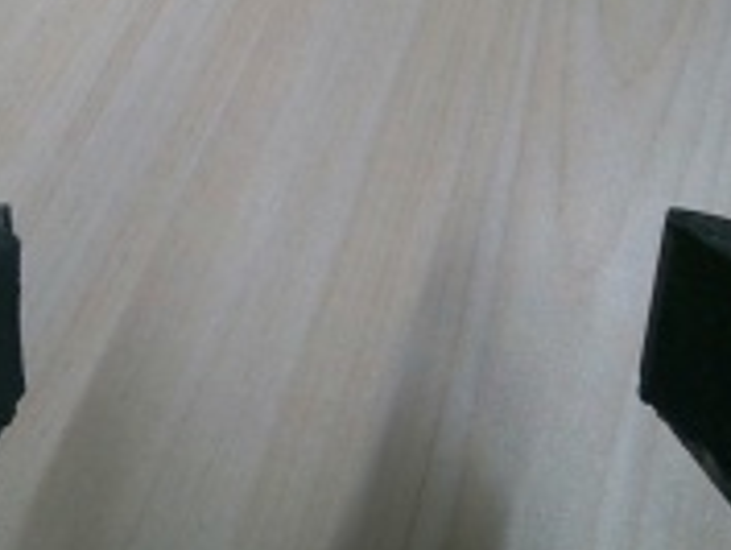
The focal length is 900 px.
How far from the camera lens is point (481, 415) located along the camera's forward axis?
13.3 cm

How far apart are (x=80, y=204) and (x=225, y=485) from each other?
4.7 centimetres

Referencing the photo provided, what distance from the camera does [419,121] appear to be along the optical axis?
0.149 m

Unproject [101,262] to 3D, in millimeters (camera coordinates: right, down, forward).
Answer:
(-39, -2, 129)

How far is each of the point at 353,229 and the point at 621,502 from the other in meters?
0.054

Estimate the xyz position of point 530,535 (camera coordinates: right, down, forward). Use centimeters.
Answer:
(2.2, 3.5, 12.8)

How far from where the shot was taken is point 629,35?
16.5 cm

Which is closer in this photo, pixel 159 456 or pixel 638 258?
pixel 159 456

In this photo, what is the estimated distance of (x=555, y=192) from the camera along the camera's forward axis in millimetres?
150

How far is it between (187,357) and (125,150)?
1.36 inches

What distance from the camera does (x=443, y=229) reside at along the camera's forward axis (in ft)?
0.468

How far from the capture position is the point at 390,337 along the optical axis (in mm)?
134

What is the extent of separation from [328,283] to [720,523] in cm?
6.4

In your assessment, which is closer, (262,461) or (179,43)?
(262,461)

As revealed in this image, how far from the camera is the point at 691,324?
0.311 feet

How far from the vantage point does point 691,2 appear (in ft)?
0.564

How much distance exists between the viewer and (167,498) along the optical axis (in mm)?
119

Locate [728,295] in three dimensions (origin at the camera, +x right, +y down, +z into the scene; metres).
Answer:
(0.034, 0.002, 0.089)

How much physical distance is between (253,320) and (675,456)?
64 mm

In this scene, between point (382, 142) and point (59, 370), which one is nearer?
point (59, 370)

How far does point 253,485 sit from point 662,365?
55mm
